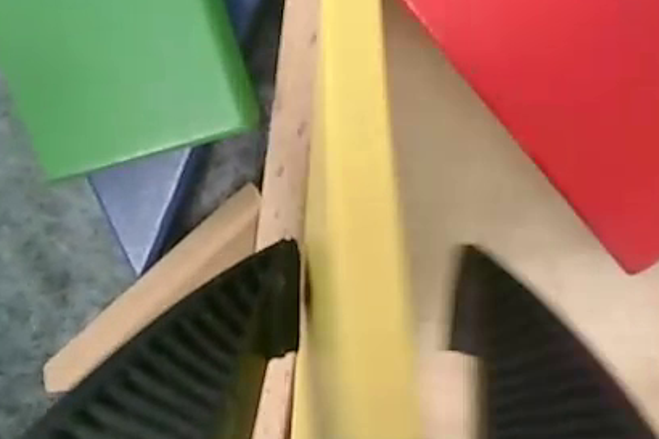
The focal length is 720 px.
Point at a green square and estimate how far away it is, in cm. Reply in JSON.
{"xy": [108, 37], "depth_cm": 10.9}
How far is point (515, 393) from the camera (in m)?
0.092
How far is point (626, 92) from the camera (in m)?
0.111
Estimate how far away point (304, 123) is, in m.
0.119
